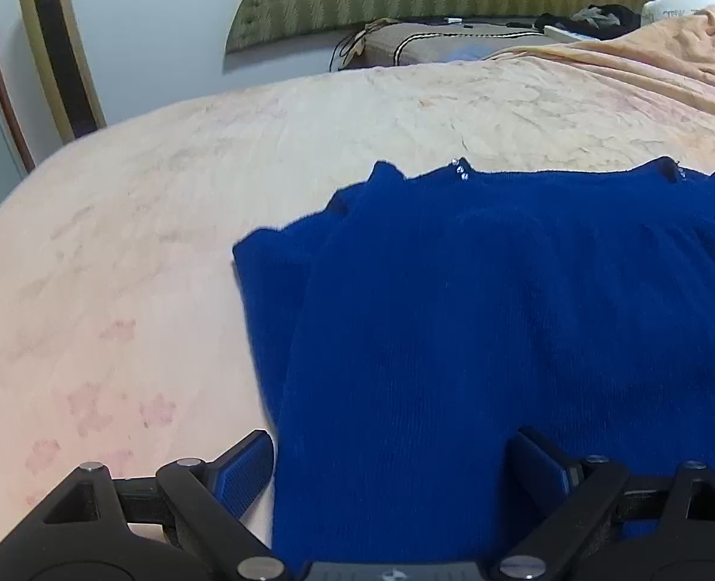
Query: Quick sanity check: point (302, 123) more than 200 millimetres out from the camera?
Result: Yes
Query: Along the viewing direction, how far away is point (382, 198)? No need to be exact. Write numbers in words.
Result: Two hundred sixty-five millimetres
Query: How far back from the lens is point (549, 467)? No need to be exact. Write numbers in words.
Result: One hundred four millimetres
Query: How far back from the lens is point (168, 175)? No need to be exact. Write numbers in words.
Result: Three hundred eighty-four millimetres
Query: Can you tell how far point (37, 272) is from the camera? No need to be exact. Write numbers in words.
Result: Two hundred ninety-seven millimetres
